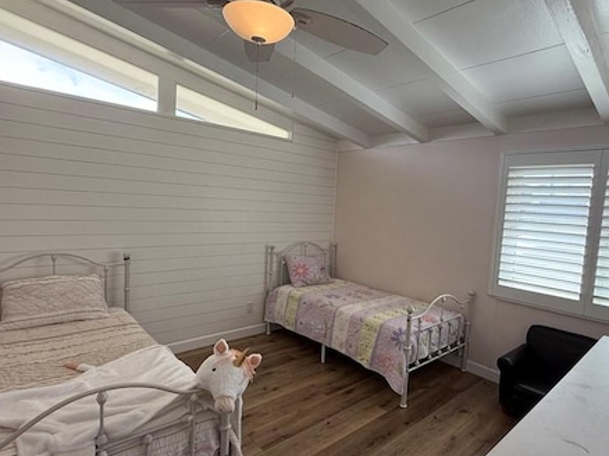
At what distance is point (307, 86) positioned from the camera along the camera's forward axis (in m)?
3.27

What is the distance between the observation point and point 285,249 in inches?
168

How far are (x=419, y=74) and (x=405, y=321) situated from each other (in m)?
1.98

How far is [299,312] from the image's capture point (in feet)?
11.9

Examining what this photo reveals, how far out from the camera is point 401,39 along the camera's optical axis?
6.53ft

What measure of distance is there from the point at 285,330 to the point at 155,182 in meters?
2.20

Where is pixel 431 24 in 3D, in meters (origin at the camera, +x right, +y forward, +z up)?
(0.76, 2.00, 1.19)

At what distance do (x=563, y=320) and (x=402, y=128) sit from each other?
219cm

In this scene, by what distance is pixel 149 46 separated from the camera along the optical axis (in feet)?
10.3

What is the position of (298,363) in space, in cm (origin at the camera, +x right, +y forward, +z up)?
(-4, 338, -131)

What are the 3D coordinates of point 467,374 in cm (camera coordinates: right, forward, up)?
(157, 316, -139)

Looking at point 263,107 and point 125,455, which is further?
point 263,107

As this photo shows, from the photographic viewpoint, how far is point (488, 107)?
2.80m

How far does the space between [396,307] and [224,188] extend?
212 cm

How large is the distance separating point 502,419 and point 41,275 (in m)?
3.65

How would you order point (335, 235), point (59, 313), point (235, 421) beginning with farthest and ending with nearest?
point (335, 235), point (59, 313), point (235, 421)

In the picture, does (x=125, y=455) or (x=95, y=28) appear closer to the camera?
(x=125, y=455)

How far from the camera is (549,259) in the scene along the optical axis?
2689 millimetres

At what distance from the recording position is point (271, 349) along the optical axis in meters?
3.70

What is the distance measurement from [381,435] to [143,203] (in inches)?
107

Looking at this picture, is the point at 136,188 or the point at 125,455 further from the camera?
the point at 136,188

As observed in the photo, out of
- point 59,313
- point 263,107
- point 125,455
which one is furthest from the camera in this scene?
point 263,107

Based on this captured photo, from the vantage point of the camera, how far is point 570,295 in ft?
8.46
